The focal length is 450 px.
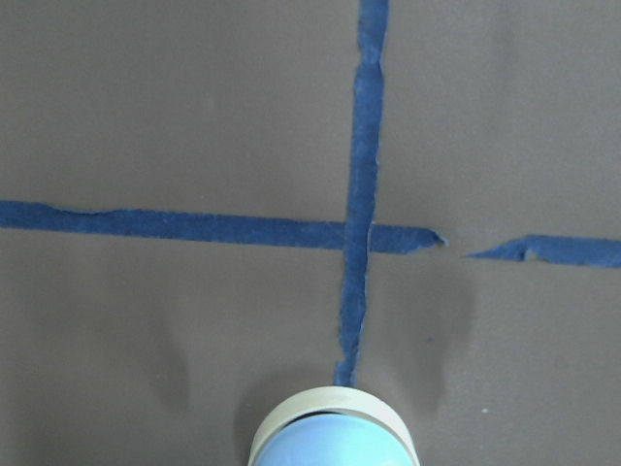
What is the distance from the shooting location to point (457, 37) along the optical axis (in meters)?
0.154

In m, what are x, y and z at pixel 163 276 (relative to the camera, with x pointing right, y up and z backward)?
(-0.055, -0.015, -0.168)

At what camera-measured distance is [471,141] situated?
0.159 m

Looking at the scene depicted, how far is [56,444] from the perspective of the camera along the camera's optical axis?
179 mm

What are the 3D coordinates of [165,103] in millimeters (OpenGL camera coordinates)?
(-51, 47, -159)

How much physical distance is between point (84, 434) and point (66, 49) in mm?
145

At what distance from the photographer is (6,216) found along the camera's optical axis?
0.544ft

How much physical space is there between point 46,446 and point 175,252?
0.315 ft

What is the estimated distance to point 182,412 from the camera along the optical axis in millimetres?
176

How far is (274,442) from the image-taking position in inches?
6.12

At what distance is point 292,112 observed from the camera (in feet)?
0.520

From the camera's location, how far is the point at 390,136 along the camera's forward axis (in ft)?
0.522

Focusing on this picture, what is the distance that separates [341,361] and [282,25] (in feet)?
0.402

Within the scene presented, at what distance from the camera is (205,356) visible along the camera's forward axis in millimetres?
172

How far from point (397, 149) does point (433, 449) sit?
11.6 cm

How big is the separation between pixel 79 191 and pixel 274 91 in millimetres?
80

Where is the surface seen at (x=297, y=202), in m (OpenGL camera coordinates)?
(-0.005, 0.012, -0.163)

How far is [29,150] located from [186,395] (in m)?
0.107
